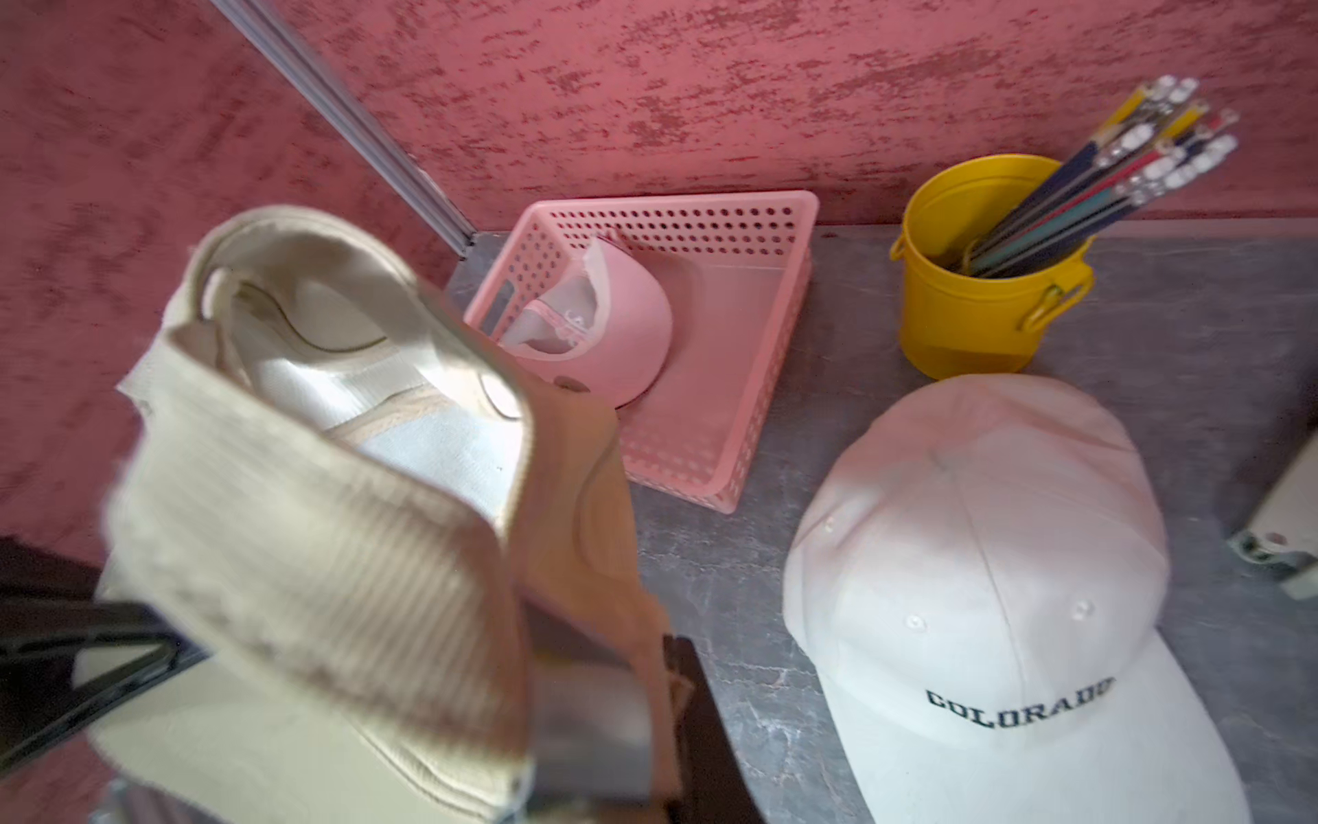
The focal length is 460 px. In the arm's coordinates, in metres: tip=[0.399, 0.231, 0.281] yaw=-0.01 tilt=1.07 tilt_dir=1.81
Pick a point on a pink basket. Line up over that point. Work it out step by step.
Pink basket: pixel (721, 247)
Spot straight below the gripper: (818, 700)
Error right in the image ≈ -0.026 m
Error up in the image ≈ 0.368 m
Image right, in the arm's axes = (cos(yaw), sin(yaw)) = (cos(-0.01), sin(-0.01)) = (1.000, -0.010)
Image up, in the arm's axes = (-sin(yaw), cos(yaw)) = (0.010, 1.000)
Move = error right × image right + error up × image up = -0.026 × (1.000, -0.010) + 0.368 × (0.010, 1.000) = (-0.022, 0.368) m
New position = tip + move = (0.399, 0.231) + (-0.022, 0.368) = (0.377, 0.599) m
Distance to move = √((-0.022)² + 0.368²) = 0.369 m
Already lined up (within 0.02 m)? 0.369 ≥ 0.02, so no
